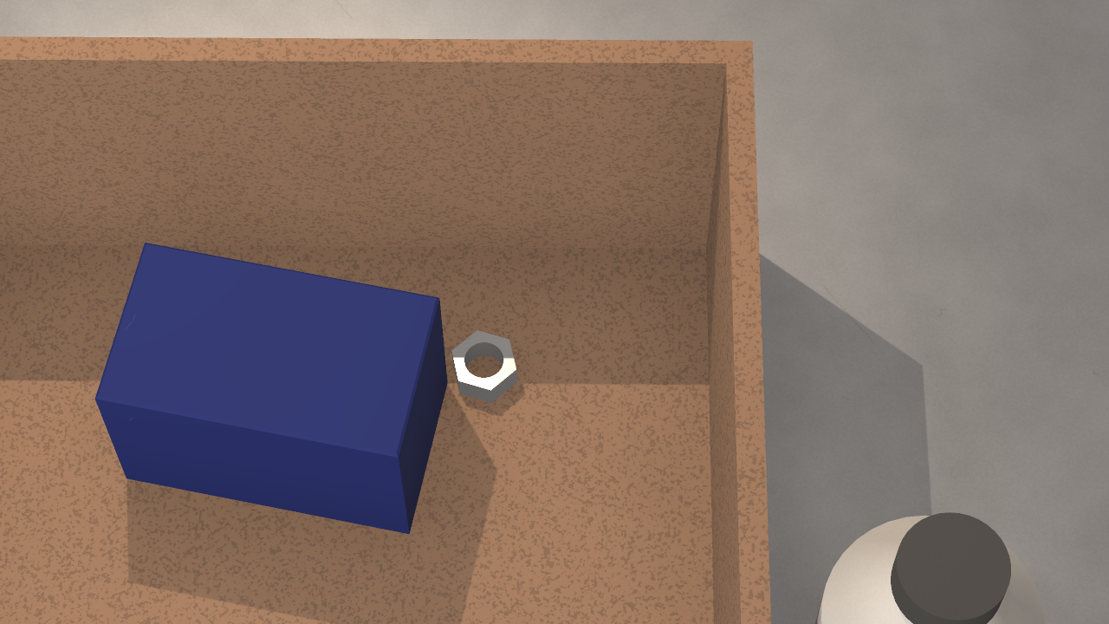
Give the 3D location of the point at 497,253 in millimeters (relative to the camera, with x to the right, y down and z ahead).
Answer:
(-19, -20, 856)

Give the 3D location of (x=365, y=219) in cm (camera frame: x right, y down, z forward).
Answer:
(-6.3, -3.1, 84.0)

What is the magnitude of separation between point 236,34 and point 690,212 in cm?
18.2

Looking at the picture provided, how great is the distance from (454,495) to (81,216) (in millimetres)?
155

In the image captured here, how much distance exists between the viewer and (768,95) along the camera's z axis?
887 mm

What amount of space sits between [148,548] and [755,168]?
0.233 meters

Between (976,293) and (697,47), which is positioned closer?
(697,47)

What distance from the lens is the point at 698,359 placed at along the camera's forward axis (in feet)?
2.750

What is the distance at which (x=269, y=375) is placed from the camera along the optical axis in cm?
76.6

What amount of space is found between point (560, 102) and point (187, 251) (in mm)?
124

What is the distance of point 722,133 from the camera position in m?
0.770

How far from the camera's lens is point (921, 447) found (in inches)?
32.57

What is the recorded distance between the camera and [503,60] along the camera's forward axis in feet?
2.469

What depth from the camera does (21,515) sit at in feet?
2.671

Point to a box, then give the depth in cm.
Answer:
(275, 386), 76.4 cm

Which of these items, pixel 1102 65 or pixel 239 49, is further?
pixel 1102 65

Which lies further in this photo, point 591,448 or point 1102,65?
point 1102,65

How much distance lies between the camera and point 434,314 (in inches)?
30.54
